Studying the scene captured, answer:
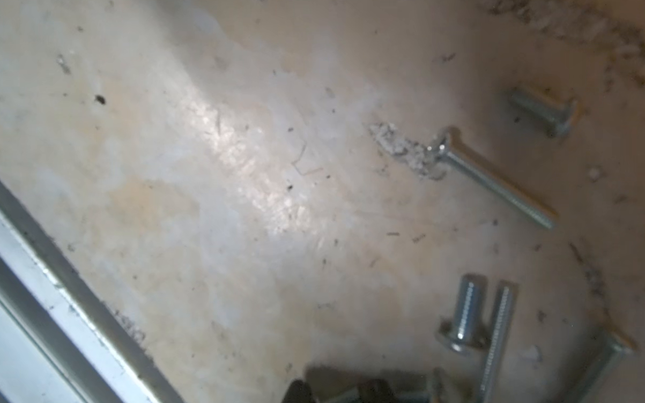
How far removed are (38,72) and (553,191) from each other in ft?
0.42

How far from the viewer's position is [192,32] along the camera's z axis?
8.6 centimetres

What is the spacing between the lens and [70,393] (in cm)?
10.5

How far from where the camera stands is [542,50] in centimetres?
8.0

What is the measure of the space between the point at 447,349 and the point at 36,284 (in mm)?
114

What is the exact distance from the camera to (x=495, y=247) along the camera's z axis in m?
0.09

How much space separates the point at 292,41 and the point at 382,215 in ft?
0.14

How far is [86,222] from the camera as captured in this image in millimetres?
97

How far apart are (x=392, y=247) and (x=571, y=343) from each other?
0.160ft

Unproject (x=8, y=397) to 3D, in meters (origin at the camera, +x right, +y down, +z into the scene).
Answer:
(-0.095, 0.055, 0.108)

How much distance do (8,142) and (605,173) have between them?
0.489 feet

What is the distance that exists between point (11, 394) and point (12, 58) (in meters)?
0.09

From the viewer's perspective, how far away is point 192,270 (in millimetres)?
96

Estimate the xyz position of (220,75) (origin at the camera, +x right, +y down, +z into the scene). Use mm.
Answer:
(-25, -28, 87)

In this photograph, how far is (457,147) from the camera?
0.08 metres

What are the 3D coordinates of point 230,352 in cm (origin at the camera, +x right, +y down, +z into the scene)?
(-2.5, 3.8, 9.9)

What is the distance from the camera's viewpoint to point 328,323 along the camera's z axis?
0.09 m

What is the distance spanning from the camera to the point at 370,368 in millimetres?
95
